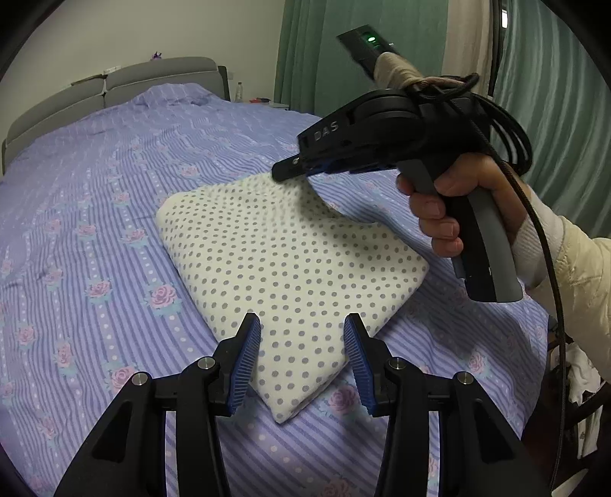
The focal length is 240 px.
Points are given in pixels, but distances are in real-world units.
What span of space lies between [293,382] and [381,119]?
5.46 inches

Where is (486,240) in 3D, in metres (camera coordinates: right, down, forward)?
(0.110, -0.012, 0.109)

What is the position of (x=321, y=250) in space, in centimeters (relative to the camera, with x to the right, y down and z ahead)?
(1.4, -0.7, 17.1)

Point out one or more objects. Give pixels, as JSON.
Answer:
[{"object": "grey headboard", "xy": [114, 82]}]

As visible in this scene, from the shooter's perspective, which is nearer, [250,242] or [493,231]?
[493,231]

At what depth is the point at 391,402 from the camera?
0.061 meters

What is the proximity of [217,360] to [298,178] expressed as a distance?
0.171 m

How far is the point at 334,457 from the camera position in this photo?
98 mm

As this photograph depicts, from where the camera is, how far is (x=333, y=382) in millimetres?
132

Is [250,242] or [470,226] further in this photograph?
[250,242]

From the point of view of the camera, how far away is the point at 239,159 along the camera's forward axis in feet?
1.086

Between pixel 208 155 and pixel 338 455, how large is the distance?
41.1cm

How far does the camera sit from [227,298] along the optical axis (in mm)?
137

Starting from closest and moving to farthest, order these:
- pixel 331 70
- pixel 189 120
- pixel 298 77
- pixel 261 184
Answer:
pixel 261 184, pixel 189 120, pixel 331 70, pixel 298 77

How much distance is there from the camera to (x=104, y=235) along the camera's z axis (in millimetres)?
176

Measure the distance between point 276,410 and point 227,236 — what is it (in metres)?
0.124

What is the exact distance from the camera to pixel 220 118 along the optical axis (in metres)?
0.556

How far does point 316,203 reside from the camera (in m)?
0.201
